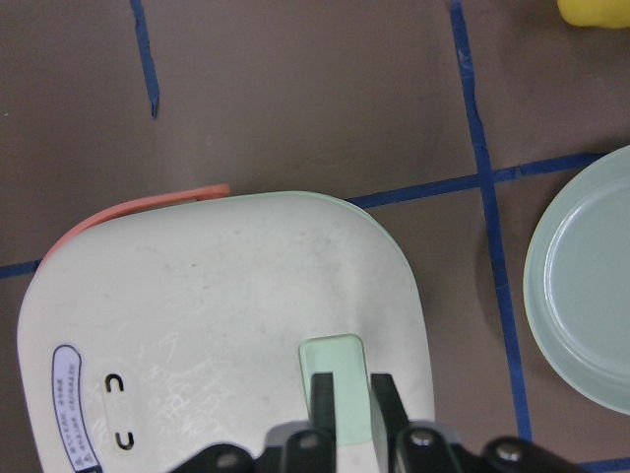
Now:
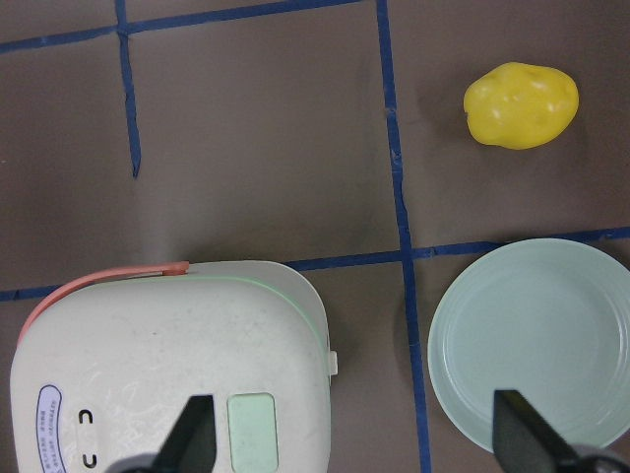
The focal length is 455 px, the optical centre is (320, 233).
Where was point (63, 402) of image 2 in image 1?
[84, 366]
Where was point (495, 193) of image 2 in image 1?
[593, 91]
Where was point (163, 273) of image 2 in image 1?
[198, 198]
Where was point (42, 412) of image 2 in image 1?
[59, 381]
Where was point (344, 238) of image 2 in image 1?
[407, 166]
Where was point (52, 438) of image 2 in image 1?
[75, 413]
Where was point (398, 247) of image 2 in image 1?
[474, 171]
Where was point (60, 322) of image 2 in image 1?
[71, 263]
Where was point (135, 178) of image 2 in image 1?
[154, 119]
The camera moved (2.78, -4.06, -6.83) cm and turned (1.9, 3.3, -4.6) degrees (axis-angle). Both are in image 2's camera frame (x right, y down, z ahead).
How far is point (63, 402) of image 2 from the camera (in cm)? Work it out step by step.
Same point in image 1: (84, 366)
Lens distortion: small
With the camera's turn undone = (84, 366) rotated by (-1.9, -3.3, 4.6) degrees = (36, 366)
Shift in y = 366 - 402 = -36 px
Pixels from centre = 366 - 233 = 133 px
Depth = (focal length * move down - pixels from centre * move ahead) / shift = (455 * (-4.06) - 133 * (-6.83)) / (-36) = (-1847.3 - (-908.39)) / (-36) = -938.91 / (-36) = 26.1 cm
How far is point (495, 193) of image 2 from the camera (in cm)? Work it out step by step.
Same point in image 1: (593, 91)
Lens distortion: small
With the camera's turn undone = (593, 91) rotated by (-1.9, -3.3, 4.6) degrees = (566, 132)
Shift in x = 566 - 495 = 71 px
Pixels from centre = 566 - 320 = 246 px
Depth = (focal length * move right - pixels from centre * move ahead) / shift = (455 * 2.78 - 246 * (-6.83)) / 71 = (1264.9 - (-1680.18)) / 71 = 2945.08 / 71 = 41.5 cm
